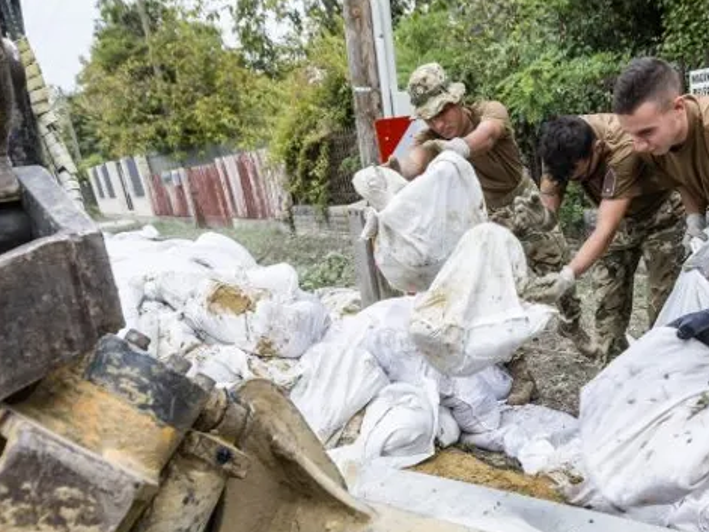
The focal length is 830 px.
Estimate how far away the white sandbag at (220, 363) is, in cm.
398.4
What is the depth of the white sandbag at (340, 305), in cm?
595.3
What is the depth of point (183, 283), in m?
4.387
